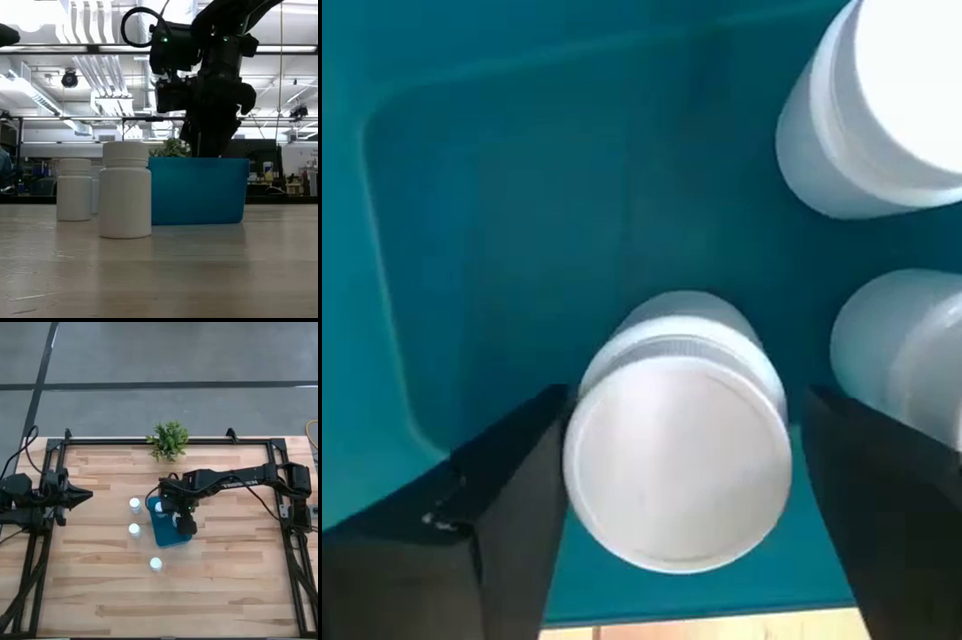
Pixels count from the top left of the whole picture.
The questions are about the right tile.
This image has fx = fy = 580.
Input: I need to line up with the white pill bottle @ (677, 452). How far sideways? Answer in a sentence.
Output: The left-right offset of the white pill bottle @ (677, 452) with respect to the end effector is 0.6 centimeters left.
